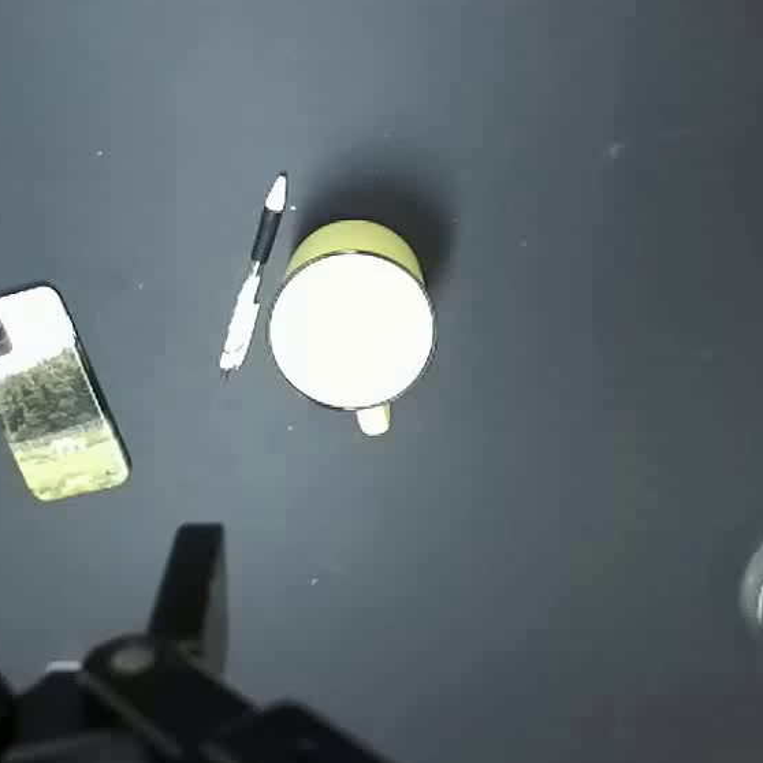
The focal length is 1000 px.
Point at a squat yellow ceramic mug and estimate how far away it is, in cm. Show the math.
Position in the image: (353, 317)
Opposite edges: (286, 275), (427, 362)
Apparent span = √((427 - 286)² + (362 - 275)²) = 166 px
Physical span ≈ 9.2 cm
Distance from the camera = focal length × physical span / apparent span = 1000 × 9.2 / 166 = 55.4 cm
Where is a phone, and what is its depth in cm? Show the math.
Position in the image: (12, 328)
Opposite edges: (0, 297), (80, 492)
Apparent span = √((80 - 0)² + (492 - 297)²) = 211 px
Physical span ≈ 14.9 cm
Distance from the camera = focal length × physical span / apparent span = 1000 × 14.9 / 211 = 70.6 cm
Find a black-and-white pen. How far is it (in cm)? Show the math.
Position in the image: (244, 322)
Opposite edges: (227, 375), (286, 175)
Apparent span = √((286 - 227)² + (375 - 175)²) = 209 px
Physical span ≈ 13.6 cm
Distance from the camera = focal length × physical span / apparent span = 1000 × 13.6 / 209 = 65.1 cm
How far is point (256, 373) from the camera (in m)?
0.673
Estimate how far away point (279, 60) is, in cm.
57.8
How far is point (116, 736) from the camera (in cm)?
10.9
